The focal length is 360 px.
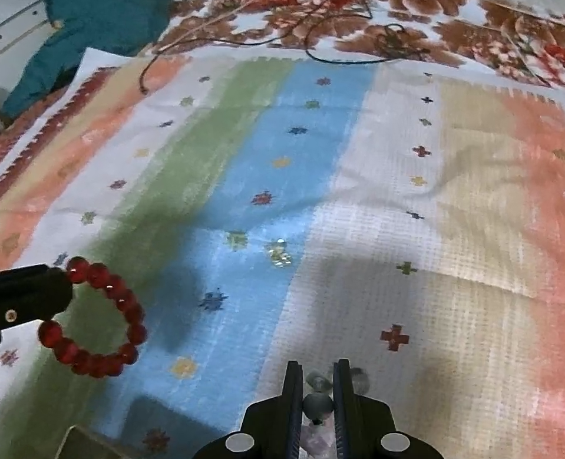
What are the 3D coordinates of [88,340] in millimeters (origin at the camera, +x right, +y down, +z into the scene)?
(-167, 86, 266)

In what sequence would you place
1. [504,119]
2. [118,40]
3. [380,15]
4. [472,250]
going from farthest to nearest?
[118,40], [380,15], [504,119], [472,250]

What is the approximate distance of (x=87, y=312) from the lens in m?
0.285

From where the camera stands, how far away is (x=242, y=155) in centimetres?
40.1

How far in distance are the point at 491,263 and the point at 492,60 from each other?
1.541 ft

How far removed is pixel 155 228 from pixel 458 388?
0.976 ft

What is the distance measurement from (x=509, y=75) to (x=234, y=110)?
1.488 ft

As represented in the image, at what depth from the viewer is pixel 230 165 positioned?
39.2cm

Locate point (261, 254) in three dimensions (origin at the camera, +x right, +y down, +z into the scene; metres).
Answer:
(-0.018, 0.021, 0.300)

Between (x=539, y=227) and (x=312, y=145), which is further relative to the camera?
(x=312, y=145)

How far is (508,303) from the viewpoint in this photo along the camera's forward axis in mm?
234

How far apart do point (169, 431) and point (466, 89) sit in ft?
1.810

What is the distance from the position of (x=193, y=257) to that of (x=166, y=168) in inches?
5.83

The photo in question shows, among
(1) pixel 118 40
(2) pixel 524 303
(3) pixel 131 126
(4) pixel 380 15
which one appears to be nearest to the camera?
(2) pixel 524 303

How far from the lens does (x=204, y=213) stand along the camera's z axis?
13.70 inches

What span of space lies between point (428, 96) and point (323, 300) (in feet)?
1.136

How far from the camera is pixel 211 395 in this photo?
0.229 metres

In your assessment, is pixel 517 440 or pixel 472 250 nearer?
pixel 517 440

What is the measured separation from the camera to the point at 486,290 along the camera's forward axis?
245 millimetres

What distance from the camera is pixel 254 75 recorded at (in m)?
0.536

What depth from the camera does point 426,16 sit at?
0.625 metres

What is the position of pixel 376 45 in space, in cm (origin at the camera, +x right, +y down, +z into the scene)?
(15.7, -33.9, 58.3)
